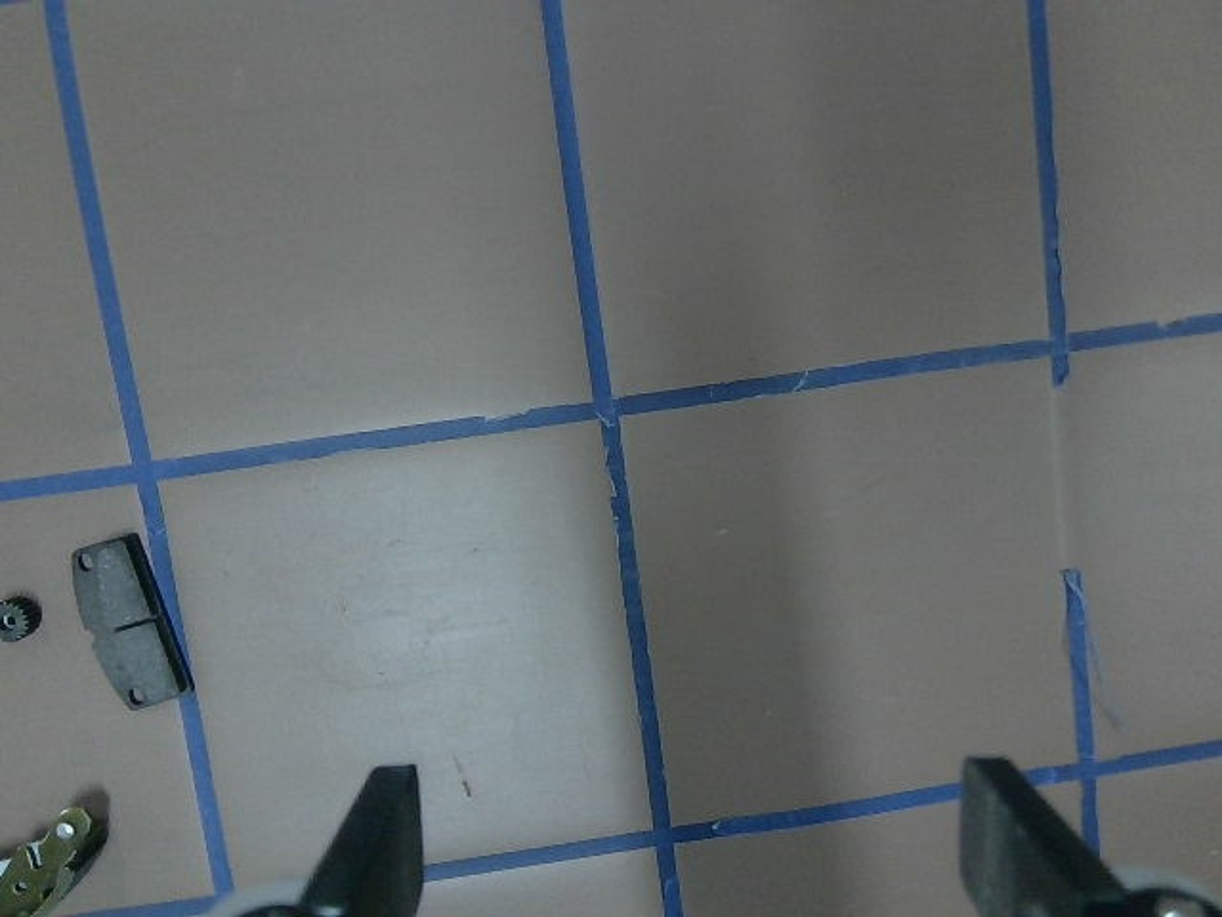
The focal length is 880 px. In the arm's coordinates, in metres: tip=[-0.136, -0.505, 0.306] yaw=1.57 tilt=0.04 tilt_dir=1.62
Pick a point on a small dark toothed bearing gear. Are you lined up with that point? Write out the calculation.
Small dark toothed bearing gear: pixel (20, 610)
Going straight down, the gripper lands at: (614, 510)
Offset right in the picture ≈ -0.306 m
Offset up in the picture ≈ -0.044 m
Picture right, in the arm's axes = (cos(yaw), sin(yaw)) = (cos(1.57), sin(1.57)) = (0.001, 1.000)
Picture up, in the arm's axes = (-sin(yaw), cos(yaw)) = (-1.000, 0.001)
Move = offset right × picture right + offset up × picture up = -0.306 × (0.001, 1.000) + (-0.044) × (-1.000, 0.001) = (0.044, -0.306) m
Goal = tip + move = (-0.136, -0.505) + (0.044, -0.306) = (-0.092, -0.811) m
Distance to move = √(0.044² + (-0.306)²) = 0.309 m
Lined up (within 0.02 m)? 0.309 ≥ 0.02, so no
